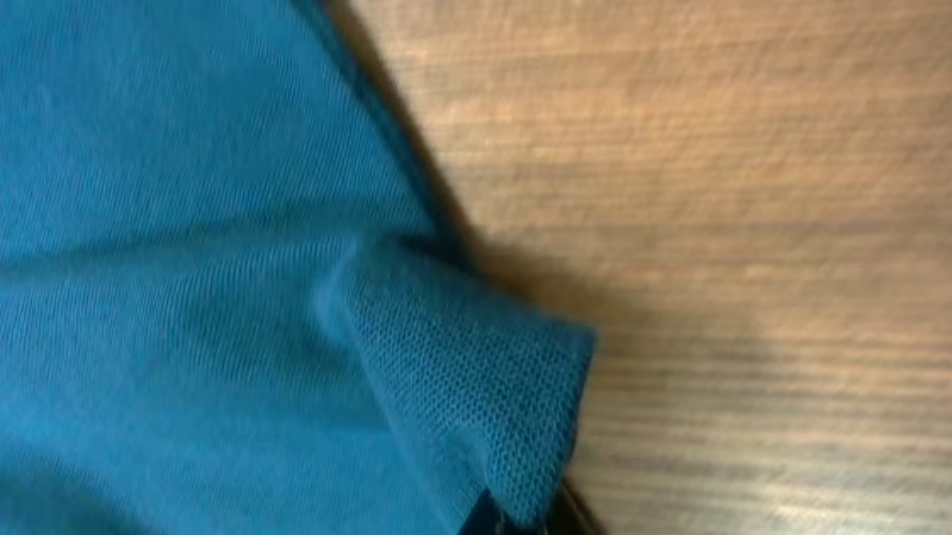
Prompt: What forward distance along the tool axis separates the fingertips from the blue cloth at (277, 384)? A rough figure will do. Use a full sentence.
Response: The approach-axis offset between the TCP and the blue cloth at (277, 384) is 3 centimetres.

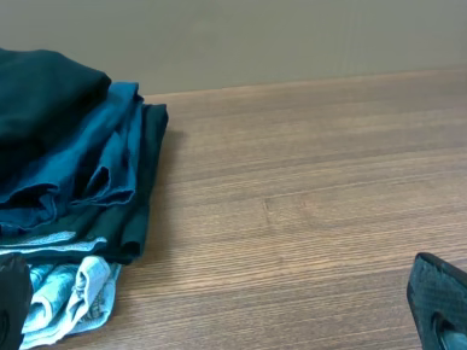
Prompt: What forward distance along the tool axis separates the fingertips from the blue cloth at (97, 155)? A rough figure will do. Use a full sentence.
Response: The approach-axis offset between the TCP and the blue cloth at (97, 155) is 22 centimetres.

